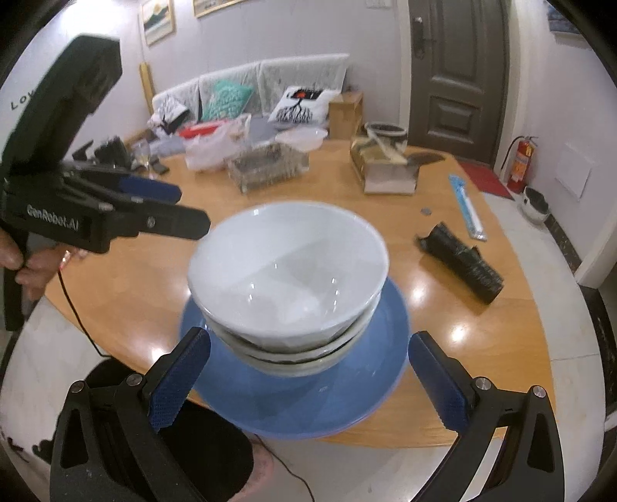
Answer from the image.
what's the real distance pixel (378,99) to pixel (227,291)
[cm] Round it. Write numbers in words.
one hundred eighty-two centimetres

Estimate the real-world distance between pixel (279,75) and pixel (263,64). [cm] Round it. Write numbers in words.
sixteen centimetres

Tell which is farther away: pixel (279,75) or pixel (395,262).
pixel (279,75)

